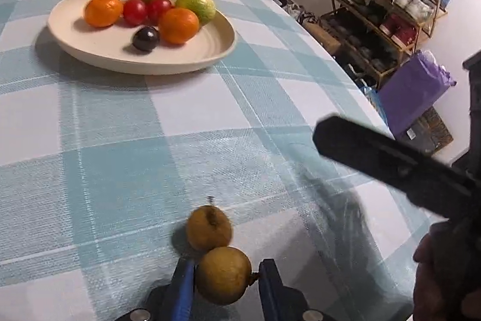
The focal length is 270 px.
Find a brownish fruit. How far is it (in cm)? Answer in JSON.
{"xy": [225, 274], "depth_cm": 11.5}
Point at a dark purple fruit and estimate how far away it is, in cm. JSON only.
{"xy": [146, 37], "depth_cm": 20.2}
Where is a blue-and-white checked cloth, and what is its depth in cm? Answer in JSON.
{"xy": [45, 178], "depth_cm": 13.6}
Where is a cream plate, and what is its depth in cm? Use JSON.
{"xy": [107, 47], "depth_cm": 20.5}
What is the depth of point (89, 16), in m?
0.196
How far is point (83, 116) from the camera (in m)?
0.165
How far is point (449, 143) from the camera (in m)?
1.252
